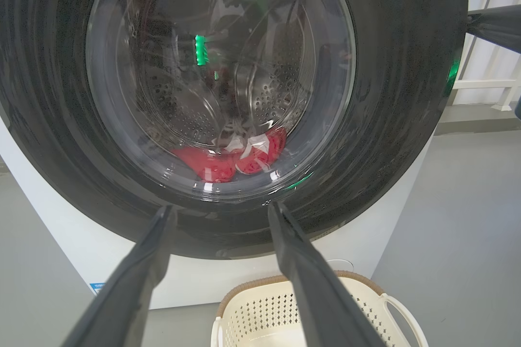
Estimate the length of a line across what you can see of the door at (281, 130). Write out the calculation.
True size ≈ 44.7 cm
Edge pixels: (7, 130), (433, 130)
Size in pixels = 433 - 7 = 426 px
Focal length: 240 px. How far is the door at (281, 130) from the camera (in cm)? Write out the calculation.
Distance from the camera = focal length × true size / size in pixels = 240 × 44.7 / 426 = 25.2 cm
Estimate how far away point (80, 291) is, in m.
0.562
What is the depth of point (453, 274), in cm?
51.9
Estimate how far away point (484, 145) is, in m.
0.977
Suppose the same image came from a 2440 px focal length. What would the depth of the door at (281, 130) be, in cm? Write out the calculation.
Distance from the camera = focal length × true size / size in pixels = 2440 × 44.7 / 426 = 256.0 cm
